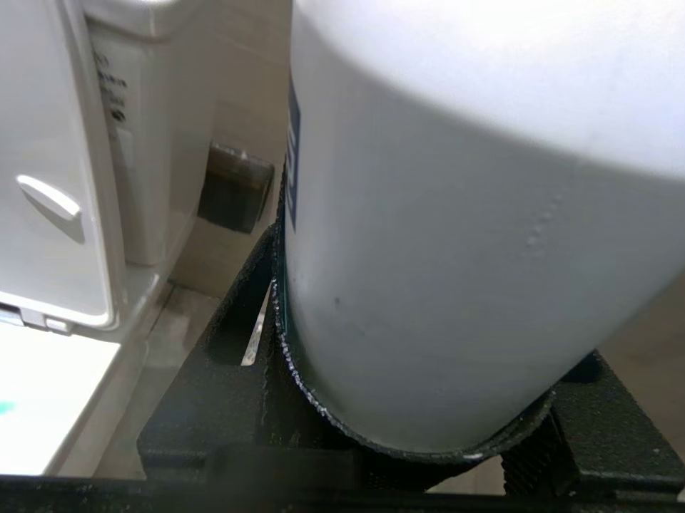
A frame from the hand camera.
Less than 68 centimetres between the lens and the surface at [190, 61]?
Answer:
Yes.
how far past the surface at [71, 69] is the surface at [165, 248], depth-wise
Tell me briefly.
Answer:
15.0 centimetres, approximately.
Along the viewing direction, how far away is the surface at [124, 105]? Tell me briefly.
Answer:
Somewhere near 29.8 centimetres.
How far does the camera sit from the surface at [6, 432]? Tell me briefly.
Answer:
That's 36.4 centimetres.
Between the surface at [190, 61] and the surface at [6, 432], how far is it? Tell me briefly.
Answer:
Around 32.5 centimetres.
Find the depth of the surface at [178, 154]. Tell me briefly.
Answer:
Close to 38.1 centimetres.
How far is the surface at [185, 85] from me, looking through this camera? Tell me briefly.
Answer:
That's 33.8 centimetres.
